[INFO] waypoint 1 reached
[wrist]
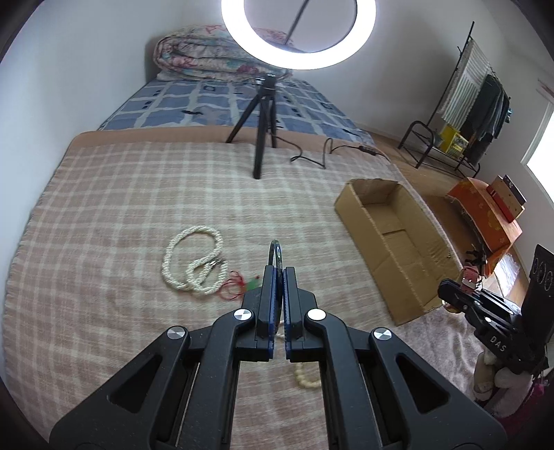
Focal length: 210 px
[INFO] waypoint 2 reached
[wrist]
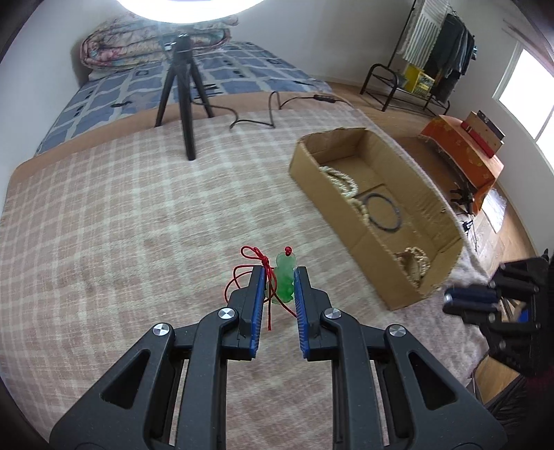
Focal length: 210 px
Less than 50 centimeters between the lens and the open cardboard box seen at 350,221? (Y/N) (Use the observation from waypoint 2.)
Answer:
Y
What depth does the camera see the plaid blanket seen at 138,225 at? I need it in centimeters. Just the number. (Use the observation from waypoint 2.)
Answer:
22.5
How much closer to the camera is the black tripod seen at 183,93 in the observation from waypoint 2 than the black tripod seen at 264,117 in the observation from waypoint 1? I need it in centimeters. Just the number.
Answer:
11.4
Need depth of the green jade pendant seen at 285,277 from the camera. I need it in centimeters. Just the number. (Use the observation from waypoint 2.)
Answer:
12.3
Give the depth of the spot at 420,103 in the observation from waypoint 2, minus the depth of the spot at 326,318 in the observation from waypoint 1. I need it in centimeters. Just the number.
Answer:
203.6
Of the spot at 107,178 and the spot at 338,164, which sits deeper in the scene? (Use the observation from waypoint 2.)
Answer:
spot at 338,164
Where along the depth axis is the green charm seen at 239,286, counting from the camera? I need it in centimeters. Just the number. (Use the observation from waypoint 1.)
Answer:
25.5
